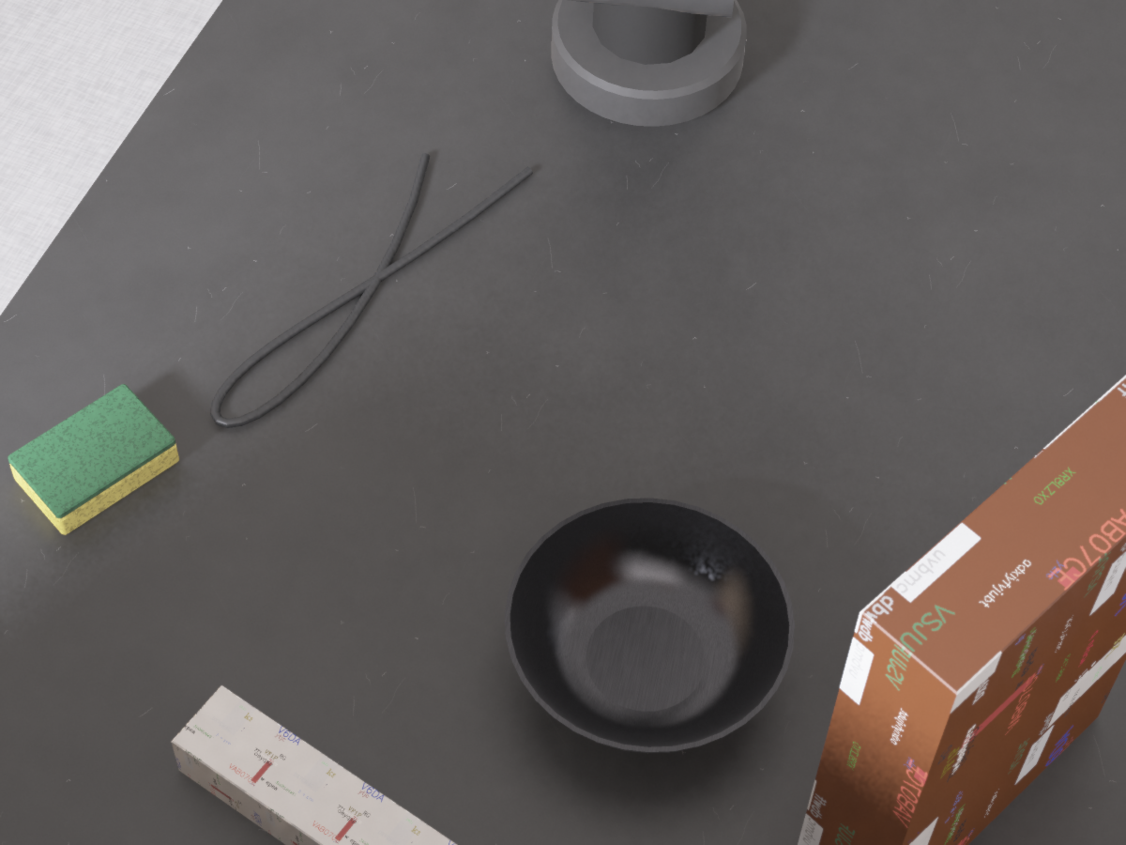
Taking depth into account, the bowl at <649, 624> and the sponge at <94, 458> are 35 cm apart.
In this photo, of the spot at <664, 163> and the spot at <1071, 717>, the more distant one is the spot at <664, 163>.
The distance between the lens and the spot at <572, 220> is 147 cm.
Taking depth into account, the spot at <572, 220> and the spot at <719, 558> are 29 cm apart.
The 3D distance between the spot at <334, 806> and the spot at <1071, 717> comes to 40 cm.
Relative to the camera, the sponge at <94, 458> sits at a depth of 133 cm.
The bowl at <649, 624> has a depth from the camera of 130 cm.
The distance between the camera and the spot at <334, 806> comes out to 119 cm.
